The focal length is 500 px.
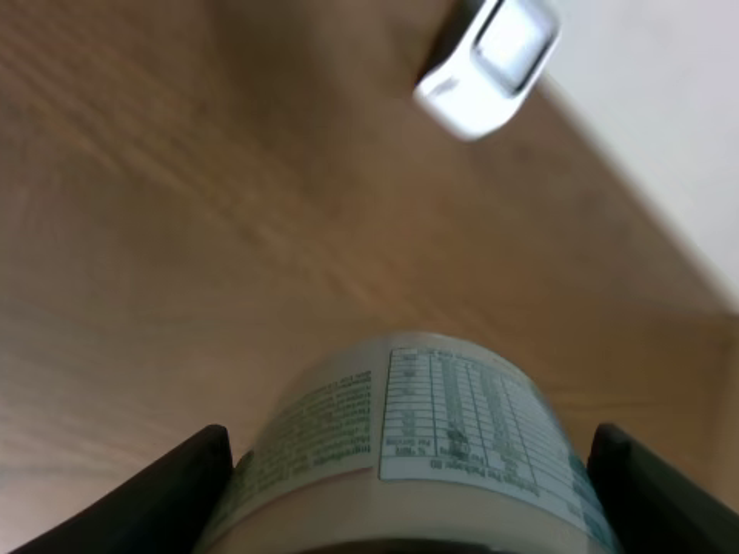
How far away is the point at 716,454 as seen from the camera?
2.745ft

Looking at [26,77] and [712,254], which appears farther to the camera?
[712,254]

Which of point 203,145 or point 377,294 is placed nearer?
point 203,145

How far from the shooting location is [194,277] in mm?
372

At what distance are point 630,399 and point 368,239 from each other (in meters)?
0.485

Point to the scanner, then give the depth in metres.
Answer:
(491, 57), 0.448 metres

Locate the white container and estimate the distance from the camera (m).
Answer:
(410,439), 0.069 m

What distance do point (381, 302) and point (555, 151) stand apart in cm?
31.5

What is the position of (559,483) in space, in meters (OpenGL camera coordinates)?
(0.027, -0.030, -0.069)

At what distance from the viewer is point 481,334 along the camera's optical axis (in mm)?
528

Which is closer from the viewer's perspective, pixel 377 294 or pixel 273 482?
pixel 273 482

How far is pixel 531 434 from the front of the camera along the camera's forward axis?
7.7cm

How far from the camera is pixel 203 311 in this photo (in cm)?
37.5

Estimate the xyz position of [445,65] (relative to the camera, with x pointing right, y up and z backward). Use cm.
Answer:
(6.7, 18.7, -43.6)

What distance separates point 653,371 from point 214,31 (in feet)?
2.358

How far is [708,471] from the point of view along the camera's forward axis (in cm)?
81.9

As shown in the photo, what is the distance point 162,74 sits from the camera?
0.364 meters

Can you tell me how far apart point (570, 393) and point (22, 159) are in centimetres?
58.9

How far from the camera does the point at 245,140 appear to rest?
1.298 feet
